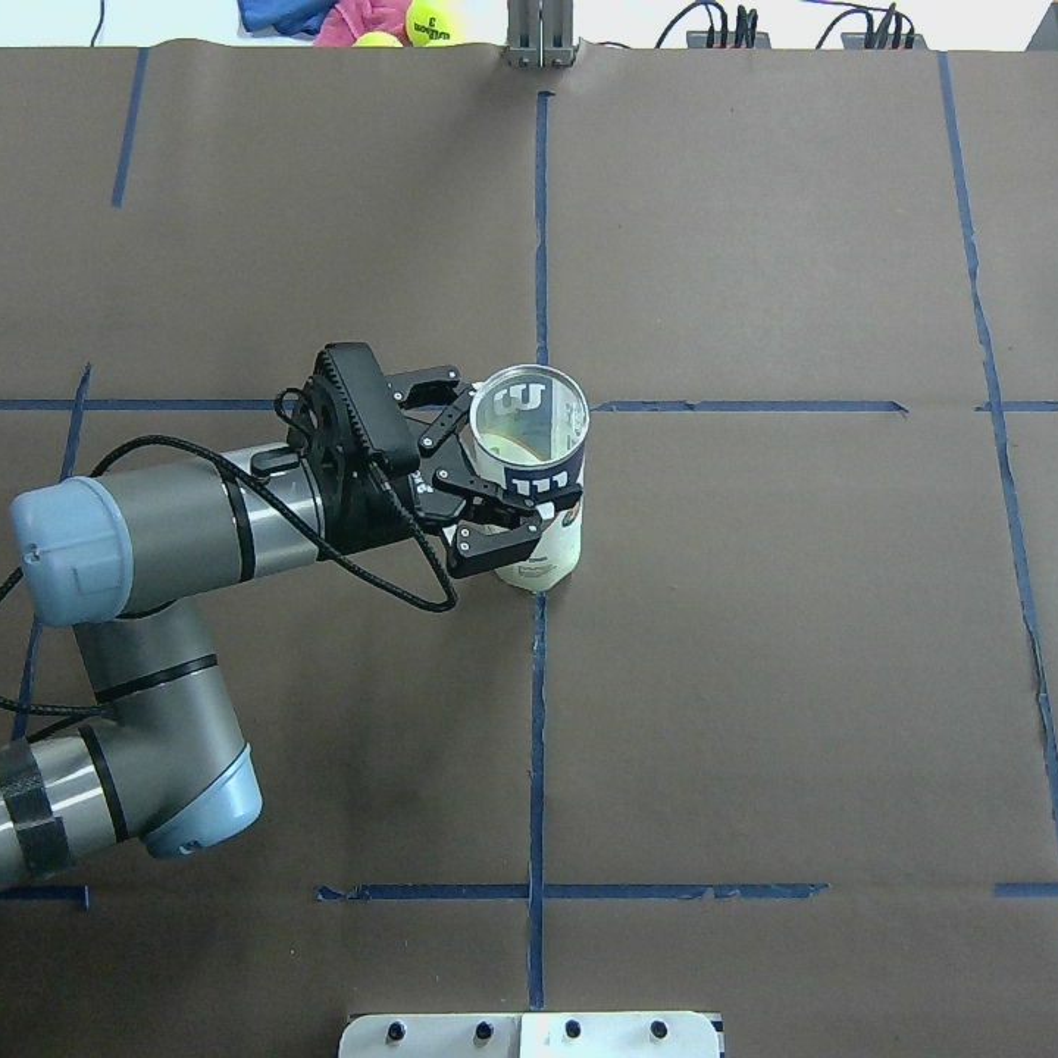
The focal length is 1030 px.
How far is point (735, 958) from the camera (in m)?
0.739
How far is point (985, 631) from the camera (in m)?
0.827
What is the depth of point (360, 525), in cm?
60.2
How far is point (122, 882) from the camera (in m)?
0.758
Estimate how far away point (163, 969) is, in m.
0.735
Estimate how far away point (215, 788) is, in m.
0.625
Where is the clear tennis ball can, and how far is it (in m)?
(529, 423), 0.736 m
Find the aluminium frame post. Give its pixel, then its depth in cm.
(540, 33), 99.0 cm
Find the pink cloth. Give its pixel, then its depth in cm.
(347, 21), 115.9 cm
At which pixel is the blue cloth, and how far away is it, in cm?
(300, 16), 116.8 cm
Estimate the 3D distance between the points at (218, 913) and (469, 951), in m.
0.186
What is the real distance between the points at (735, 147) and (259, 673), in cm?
65.9
